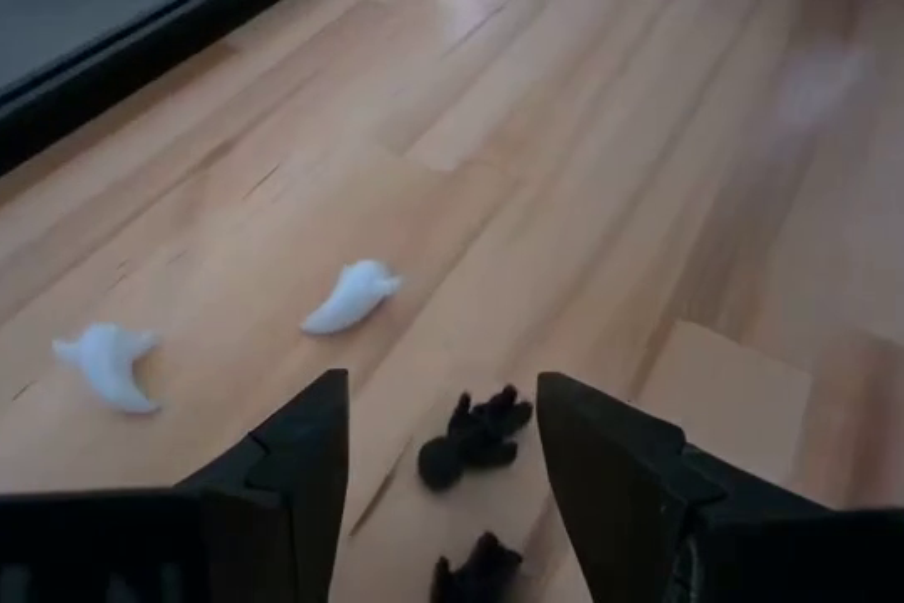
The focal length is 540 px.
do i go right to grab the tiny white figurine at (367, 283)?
Nope.

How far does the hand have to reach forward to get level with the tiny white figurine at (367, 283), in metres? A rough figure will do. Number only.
0.07

